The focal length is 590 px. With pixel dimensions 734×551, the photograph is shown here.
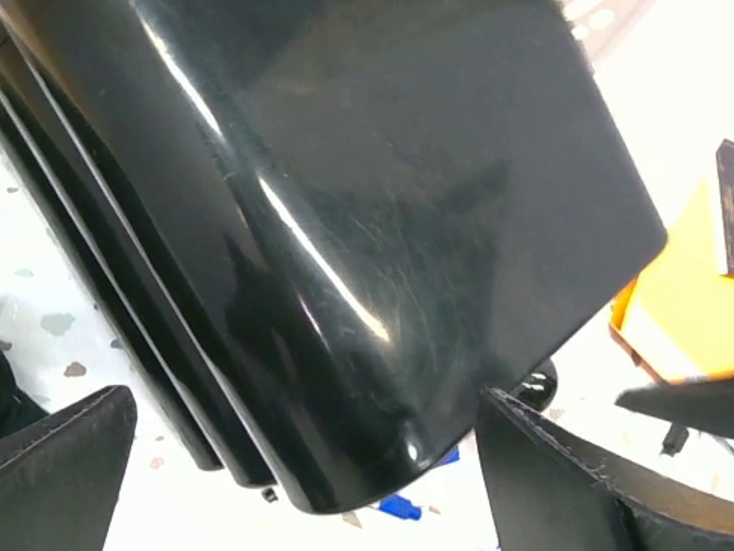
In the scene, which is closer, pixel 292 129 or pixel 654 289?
pixel 292 129

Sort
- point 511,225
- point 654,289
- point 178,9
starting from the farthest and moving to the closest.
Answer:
point 654,289, point 511,225, point 178,9

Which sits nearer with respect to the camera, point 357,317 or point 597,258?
point 357,317

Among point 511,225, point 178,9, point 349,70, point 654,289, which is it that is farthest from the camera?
point 654,289

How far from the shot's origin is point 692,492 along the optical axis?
8.5 cm

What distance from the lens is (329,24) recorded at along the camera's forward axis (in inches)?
6.87

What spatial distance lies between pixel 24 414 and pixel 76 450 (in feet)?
0.528

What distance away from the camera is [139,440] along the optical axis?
0.293 metres

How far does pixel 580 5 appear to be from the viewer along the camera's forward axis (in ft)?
1.088

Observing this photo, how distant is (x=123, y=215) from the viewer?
171 millimetres

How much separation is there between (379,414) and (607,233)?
0.381 feet

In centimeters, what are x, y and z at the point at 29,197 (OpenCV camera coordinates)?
(-17.0, -4.0, 28.8)

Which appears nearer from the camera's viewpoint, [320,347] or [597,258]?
[320,347]

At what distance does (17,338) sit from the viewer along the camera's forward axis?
0.273 metres

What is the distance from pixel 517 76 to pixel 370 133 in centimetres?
6.9

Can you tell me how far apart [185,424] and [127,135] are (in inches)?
5.63

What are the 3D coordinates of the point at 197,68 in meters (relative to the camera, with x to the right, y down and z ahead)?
(-0.044, -0.054, 0.153)

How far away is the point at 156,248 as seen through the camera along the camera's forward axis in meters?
0.167

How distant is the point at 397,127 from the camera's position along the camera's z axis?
18.0 cm

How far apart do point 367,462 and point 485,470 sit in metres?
0.034

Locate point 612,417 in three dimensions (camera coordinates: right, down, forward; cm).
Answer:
(19.7, 11.5, 47.7)

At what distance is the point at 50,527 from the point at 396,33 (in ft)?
0.532

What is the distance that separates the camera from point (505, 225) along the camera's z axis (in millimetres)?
194
